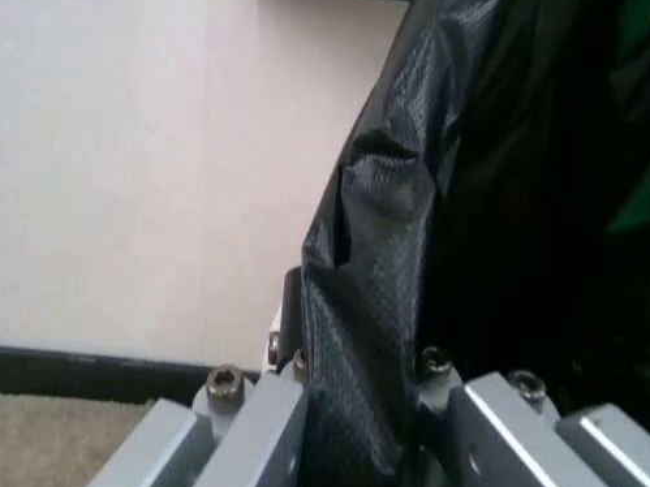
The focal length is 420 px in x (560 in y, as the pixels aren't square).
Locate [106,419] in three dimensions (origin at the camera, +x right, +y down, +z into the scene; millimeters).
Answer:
(-284, 172, 531)

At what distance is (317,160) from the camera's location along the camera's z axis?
0.480m

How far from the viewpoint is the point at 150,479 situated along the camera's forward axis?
65 millimetres

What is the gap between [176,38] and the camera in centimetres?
43.4

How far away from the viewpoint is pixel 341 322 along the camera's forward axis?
95 millimetres

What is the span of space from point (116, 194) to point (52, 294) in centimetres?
13.9

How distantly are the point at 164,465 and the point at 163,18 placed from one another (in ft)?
1.418

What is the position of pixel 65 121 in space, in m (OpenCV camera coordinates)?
(-0.284, -0.100, 0.453)

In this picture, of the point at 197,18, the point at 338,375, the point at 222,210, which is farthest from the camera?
the point at 222,210

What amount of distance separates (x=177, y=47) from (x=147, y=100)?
5.5 centimetres

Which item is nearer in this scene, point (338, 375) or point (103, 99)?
point (338, 375)

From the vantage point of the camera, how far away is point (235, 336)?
0.545 meters

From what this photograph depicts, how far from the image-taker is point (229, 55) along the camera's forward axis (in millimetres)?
442

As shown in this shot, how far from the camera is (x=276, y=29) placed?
43.6 cm

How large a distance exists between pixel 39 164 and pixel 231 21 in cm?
25.2

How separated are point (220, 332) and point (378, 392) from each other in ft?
1.576

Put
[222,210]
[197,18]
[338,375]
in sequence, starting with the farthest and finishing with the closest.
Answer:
[222,210], [197,18], [338,375]

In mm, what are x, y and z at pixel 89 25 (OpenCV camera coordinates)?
(-241, -167, 425)

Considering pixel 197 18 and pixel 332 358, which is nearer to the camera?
pixel 332 358

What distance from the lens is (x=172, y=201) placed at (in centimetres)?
48.7

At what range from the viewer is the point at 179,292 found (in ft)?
1.713

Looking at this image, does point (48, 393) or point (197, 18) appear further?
point (48, 393)

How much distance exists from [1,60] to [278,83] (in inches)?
11.41
